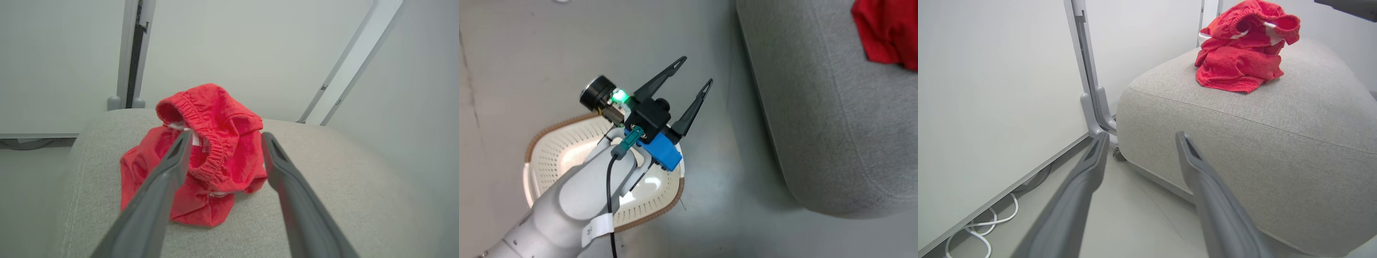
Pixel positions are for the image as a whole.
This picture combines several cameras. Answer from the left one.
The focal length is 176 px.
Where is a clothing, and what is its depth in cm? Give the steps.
Position in the image: (229, 118)
Edge pixels: (191, 88), (194, 225)
Size in the image = √((194 − 191)² + (225 − 88)²) = 137 px
Real size ≈ 14.8 cm
Distance = focal length × real size ÷ size in the image = 176 × 14.8 ÷ 137 = 19.0 cm
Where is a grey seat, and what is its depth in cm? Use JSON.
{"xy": [358, 200], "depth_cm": 35.2}
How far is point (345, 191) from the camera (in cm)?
36.2
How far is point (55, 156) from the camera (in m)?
0.598
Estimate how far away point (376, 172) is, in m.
0.508
